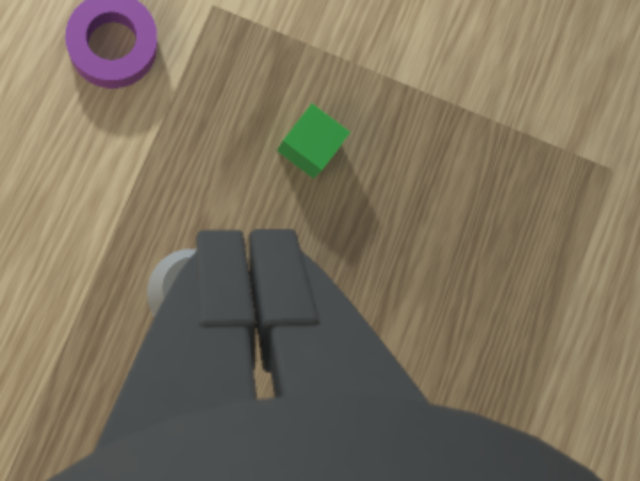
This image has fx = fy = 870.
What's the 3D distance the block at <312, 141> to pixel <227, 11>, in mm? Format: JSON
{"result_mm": 111}
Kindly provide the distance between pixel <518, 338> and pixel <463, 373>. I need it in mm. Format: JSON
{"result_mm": 42}
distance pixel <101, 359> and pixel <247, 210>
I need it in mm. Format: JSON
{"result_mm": 130}
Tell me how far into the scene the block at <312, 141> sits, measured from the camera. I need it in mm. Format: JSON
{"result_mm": 531}
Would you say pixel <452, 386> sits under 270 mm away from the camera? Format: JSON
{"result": false}
